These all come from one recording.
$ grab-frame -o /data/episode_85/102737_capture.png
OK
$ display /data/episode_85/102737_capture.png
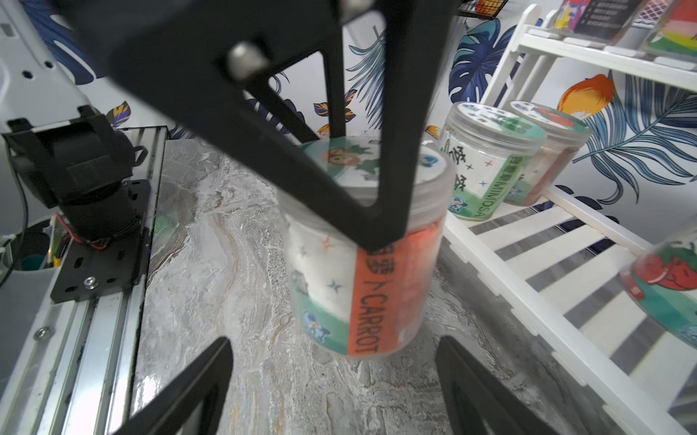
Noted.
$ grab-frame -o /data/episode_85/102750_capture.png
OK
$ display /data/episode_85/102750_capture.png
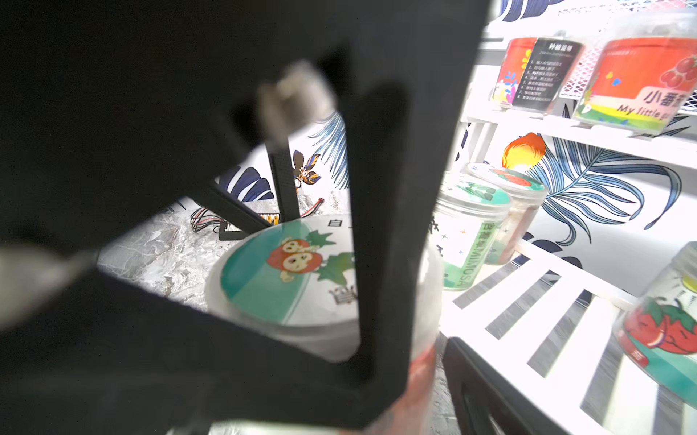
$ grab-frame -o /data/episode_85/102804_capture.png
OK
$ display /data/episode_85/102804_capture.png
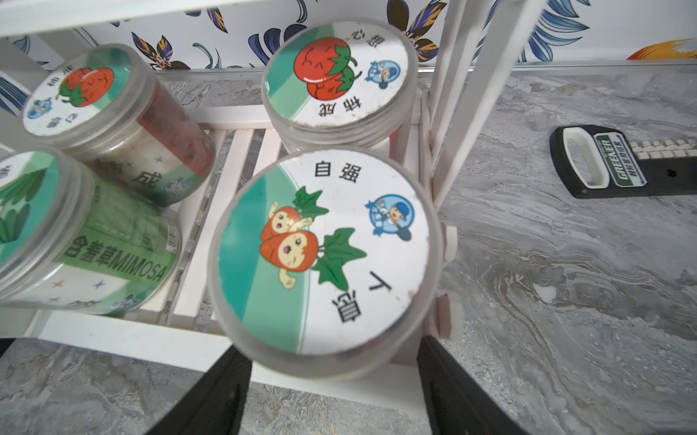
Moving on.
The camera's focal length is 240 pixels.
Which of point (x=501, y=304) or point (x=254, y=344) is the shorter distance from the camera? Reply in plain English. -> For point (x=501, y=304) versus point (x=254, y=344), closer to the camera is point (x=254, y=344).
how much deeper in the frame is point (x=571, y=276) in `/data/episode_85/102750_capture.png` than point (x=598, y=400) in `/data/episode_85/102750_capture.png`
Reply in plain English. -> Seen from the camera, point (x=571, y=276) in `/data/episode_85/102750_capture.png` lies further off than point (x=598, y=400) in `/data/episode_85/102750_capture.png` by about 11.3 cm.
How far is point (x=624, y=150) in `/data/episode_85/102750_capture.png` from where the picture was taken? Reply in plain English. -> Measured from the camera, point (x=624, y=150) in `/data/episode_85/102750_capture.png` is 17.5 cm away.
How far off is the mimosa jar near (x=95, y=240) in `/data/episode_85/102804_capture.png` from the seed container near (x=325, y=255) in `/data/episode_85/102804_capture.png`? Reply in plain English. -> A string stretched from the seed container near (x=325, y=255) in `/data/episode_85/102804_capture.png` to the mimosa jar near (x=95, y=240) in `/data/episode_85/102804_capture.png` would measure 14.8 cm.
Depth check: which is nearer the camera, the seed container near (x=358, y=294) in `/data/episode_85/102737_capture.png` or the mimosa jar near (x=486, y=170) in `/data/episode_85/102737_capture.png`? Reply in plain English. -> For the seed container near (x=358, y=294) in `/data/episode_85/102737_capture.png` versus the mimosa jar near (x=486, y=170) in `/data/episode_85/102737_capture.png`, closer to the camera is the seed container.
